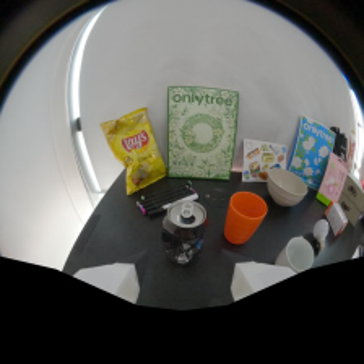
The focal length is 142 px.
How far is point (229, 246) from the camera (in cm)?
25.8
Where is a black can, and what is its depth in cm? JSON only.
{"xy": [184, 234], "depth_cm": 17.6}
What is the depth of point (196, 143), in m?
0.414
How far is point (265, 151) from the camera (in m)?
0.437
